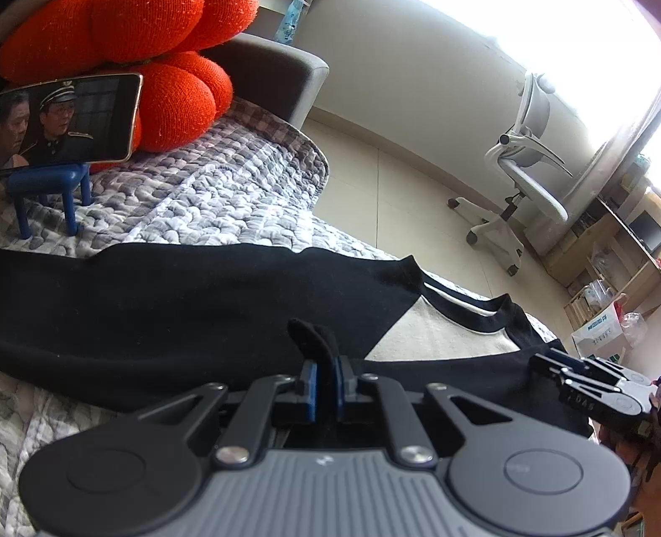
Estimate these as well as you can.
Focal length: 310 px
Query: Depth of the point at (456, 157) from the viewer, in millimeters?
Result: 1912mm, roughly.
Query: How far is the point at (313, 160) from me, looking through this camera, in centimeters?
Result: Around 52.5cm.
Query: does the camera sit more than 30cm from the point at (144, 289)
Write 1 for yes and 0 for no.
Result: 0
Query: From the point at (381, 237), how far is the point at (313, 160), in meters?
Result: roughly 0.698m
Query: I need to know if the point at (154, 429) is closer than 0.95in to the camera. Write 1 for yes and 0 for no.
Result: 0
